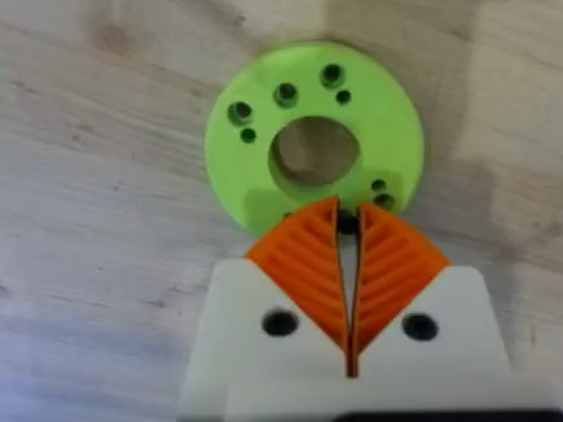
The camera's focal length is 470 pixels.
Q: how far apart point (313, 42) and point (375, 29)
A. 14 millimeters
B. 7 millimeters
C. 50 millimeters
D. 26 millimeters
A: D
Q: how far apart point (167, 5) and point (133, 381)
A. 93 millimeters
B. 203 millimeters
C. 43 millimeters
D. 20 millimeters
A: B
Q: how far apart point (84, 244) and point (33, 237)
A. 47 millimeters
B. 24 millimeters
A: B
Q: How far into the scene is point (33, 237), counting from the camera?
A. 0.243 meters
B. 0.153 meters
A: A
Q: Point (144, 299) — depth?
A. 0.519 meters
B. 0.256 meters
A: B
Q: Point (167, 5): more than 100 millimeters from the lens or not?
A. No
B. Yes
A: B
